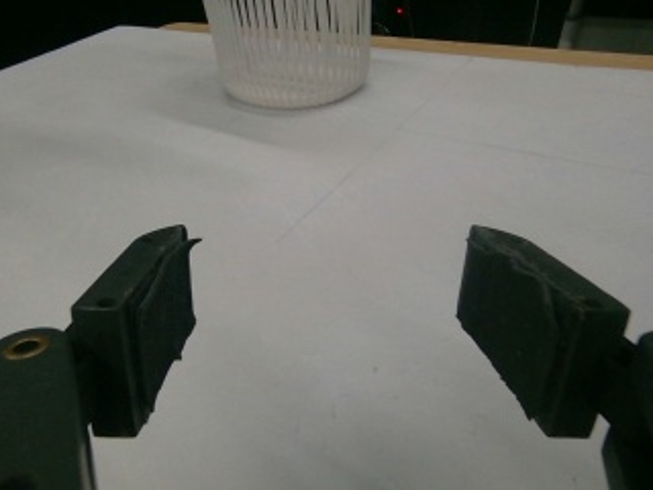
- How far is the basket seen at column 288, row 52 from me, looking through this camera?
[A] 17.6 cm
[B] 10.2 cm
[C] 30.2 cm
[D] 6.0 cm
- C
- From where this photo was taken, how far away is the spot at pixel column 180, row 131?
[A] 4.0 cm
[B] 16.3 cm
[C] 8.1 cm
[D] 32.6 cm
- D
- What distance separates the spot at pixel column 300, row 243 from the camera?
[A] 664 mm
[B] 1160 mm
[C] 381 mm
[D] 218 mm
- D
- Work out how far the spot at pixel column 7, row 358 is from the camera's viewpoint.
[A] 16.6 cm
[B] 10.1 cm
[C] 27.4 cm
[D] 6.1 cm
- D
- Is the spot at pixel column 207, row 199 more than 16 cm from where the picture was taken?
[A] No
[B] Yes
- B
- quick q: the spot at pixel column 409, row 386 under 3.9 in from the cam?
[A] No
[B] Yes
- A
